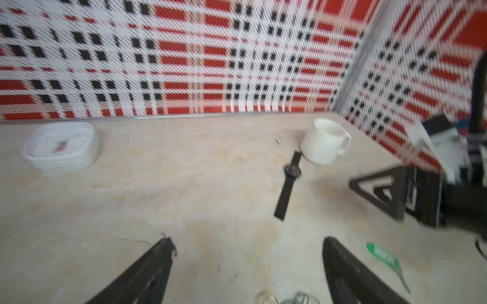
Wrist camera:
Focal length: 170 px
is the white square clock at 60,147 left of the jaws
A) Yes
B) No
A
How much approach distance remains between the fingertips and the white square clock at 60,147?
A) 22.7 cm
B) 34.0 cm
A
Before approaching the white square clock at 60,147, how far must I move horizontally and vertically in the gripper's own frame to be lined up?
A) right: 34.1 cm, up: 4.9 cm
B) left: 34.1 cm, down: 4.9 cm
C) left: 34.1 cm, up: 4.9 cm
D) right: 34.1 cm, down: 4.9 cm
B
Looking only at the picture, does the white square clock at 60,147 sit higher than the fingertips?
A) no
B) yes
B
